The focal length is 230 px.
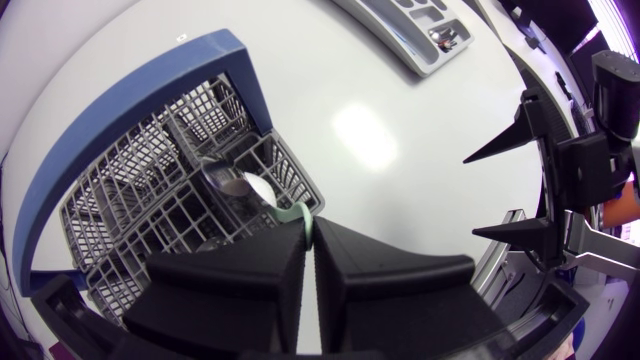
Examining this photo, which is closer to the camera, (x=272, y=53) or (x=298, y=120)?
(x=298, y=120)

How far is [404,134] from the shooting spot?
0.310 meters

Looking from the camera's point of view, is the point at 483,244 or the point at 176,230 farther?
the point at 483,244

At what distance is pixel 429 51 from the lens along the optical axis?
0.343m

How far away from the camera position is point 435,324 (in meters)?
0.030

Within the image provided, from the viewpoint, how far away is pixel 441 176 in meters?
0.302

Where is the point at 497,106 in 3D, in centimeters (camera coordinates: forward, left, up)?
(37.1, -42.1, 12.8)

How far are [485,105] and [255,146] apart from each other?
1.542 ft

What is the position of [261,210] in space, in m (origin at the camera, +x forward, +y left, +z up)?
(0.136, 0.030, -0.029)

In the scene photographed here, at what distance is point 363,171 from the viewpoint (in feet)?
0.941

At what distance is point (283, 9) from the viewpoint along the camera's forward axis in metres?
0.347

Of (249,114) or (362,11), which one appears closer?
(249,114)

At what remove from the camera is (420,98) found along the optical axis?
1.092 ft

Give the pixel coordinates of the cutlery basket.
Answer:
(131,190)

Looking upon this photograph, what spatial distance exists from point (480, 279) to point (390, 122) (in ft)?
0.943

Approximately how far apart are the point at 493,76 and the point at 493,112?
13.1cm

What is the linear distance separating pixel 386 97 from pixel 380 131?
61 mm

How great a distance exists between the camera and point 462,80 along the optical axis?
36.7 cm
